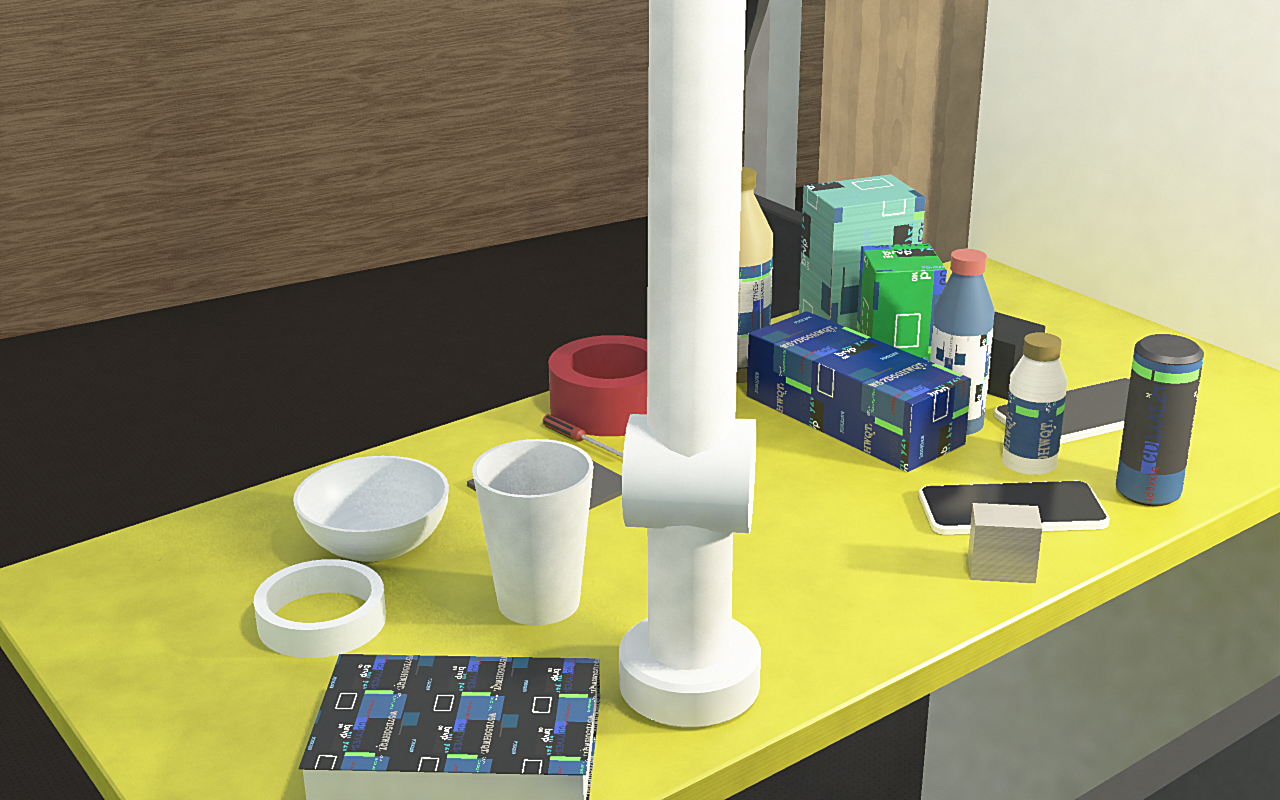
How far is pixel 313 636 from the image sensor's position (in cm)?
114.9

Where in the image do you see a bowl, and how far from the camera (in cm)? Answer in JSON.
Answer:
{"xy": [372, 506], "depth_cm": 132.6}

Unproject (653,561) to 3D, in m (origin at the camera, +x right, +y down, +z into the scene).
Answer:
(0.009, 0.105, 1.059)

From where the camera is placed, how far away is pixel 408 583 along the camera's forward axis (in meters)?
1.243

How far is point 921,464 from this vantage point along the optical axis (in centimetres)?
139.8

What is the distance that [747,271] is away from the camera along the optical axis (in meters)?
1.499

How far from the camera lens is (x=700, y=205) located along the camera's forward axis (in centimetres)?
95.7

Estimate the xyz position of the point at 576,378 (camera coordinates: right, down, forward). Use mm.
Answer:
(-56, -19, 1451)

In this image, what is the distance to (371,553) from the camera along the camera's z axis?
1239 millimetres

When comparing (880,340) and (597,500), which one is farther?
(880,340)

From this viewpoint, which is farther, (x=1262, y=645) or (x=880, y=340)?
(x=1262, y=645)

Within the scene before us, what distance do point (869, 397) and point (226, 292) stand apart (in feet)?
10.147

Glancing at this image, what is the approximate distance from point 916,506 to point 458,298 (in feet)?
9.670

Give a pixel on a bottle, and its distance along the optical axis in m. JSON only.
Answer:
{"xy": [1035, 407], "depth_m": 1.357}

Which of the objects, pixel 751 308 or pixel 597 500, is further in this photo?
pixel 751 308

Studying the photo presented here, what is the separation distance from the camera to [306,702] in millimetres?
1111

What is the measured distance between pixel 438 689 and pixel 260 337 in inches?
119.45

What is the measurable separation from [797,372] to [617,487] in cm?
21.0

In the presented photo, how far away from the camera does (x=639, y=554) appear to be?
127.7 centimetres
